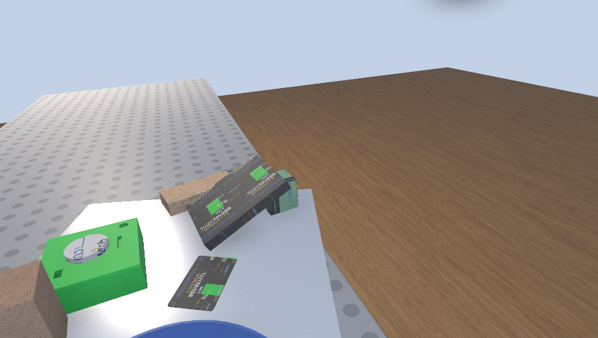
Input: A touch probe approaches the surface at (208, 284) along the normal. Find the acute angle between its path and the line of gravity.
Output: 0 deg
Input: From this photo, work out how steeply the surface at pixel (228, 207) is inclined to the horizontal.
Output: 25 deg
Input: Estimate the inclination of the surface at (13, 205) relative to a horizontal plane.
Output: 0 deg
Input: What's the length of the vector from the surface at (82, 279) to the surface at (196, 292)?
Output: 0.12 meters
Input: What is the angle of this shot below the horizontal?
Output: 26 deg
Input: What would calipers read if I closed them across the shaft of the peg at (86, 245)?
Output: 0.05 meters
